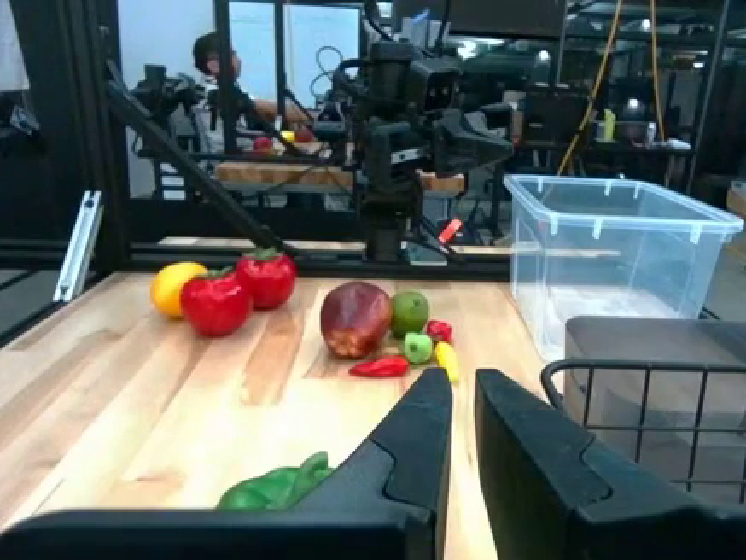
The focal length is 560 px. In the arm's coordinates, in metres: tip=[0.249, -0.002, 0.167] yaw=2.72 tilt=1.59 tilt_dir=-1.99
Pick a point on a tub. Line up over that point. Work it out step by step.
Tub: at (613, 248)
Going straight down, the gripper lands: below the picture
Gap right in the picture ≈ 0.162 m
Gap up in the picture ≈ 0.379 m
Picture right, in the arm's axes = (cos(yaw), sin(yaw)) = (cos(2.72), sin(2.72)) = (-0.912, 0.409)
Picture up, in the arm's axes = (-sin(yaw), cos(yaw)) = (-0.409, -0.912)
Move = gap right × picture right + gap up × picture up = 0.162 × (-0.912, 0.409) + 0.379 × (-0.409, -0.912) = (-0.303, -0.279) m
New position = tip + move = (0.249, -0.002) + (-0.303, -0.279) = (-0.054, -0.281) m
Length of the move = √((-0.303)² + (-0.279)²) = 0.412 m
Lined up before the move (within 0.02 m)? 0.412 ≥ 0.02, so no
